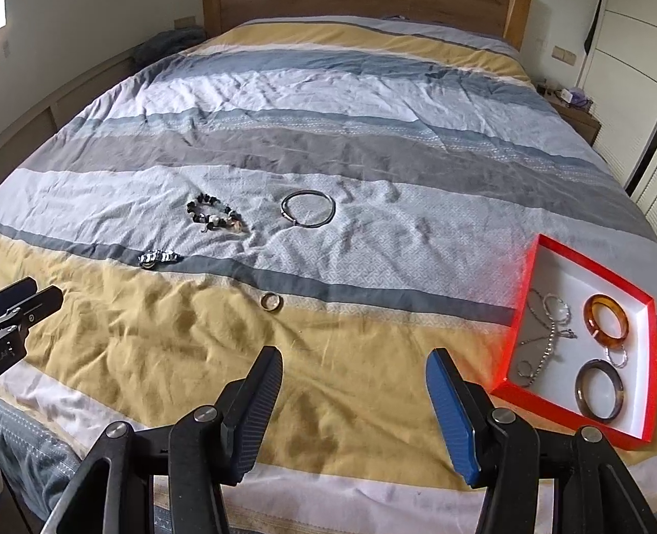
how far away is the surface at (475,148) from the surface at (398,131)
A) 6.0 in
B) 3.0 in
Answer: A)
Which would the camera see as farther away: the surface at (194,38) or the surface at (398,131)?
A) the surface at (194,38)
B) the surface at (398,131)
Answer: A)
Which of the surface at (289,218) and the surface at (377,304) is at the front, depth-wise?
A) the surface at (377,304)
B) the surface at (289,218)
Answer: A)
